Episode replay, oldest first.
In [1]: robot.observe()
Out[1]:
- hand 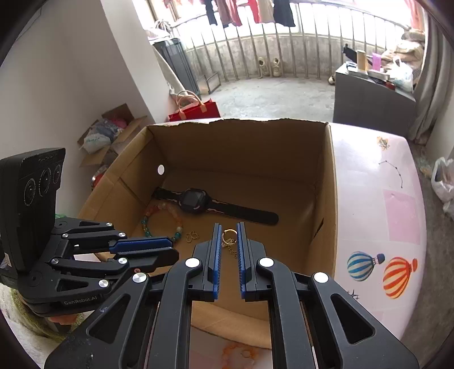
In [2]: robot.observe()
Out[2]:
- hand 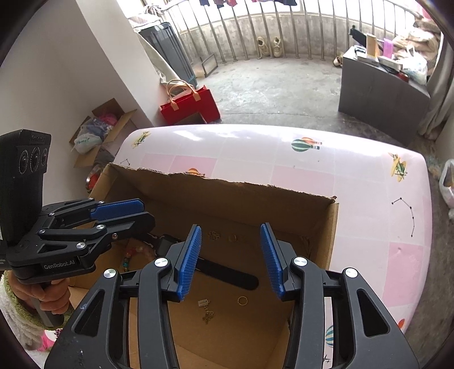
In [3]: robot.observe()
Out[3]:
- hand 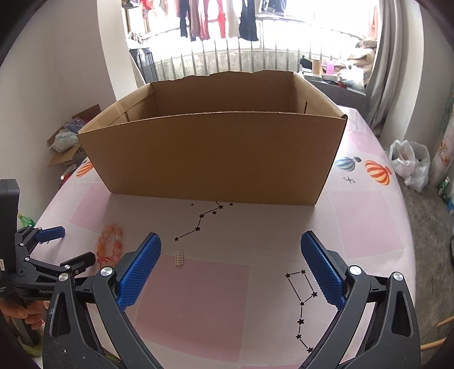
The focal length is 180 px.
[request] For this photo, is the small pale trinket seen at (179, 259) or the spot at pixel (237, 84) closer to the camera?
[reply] The small pale trinket seen at (179, 259) is nearer the lens.
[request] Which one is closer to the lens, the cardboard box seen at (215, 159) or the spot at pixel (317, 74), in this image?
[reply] Closer: the cardboard box seen at (215, 159)
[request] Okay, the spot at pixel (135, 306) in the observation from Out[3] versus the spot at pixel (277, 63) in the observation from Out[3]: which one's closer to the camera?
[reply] That's the spot at pixel (135, 306) in the observation from Out[3].
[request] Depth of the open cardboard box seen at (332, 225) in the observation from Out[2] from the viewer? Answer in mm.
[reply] The camera is 109 millimeters from the open cardboard box seen at (332, 225) in the observation from Out[2].
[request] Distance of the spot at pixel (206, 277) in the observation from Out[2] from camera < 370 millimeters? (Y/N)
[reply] Y
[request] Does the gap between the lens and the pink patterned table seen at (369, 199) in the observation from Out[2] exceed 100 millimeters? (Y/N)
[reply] Y
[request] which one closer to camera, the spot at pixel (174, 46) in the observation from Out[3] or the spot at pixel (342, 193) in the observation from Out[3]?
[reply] The spot at pixel (342, 193) in the observation from Out[3], by the look of it.
